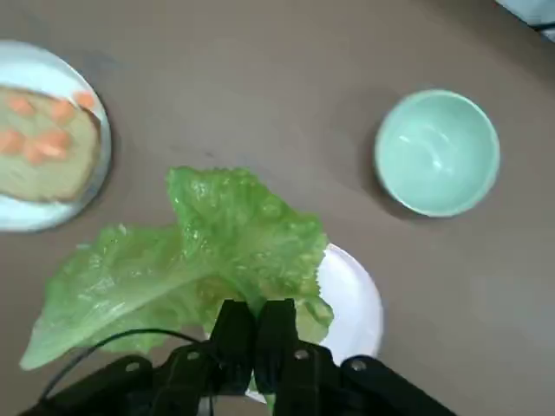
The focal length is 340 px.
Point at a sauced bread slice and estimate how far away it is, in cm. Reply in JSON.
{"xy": [39, 152], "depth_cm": 32.7}
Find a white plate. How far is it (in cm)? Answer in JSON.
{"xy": [98, 178], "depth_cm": 34.4}
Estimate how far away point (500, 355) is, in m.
0.386
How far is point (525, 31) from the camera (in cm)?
37.6
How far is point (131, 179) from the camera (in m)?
0.359
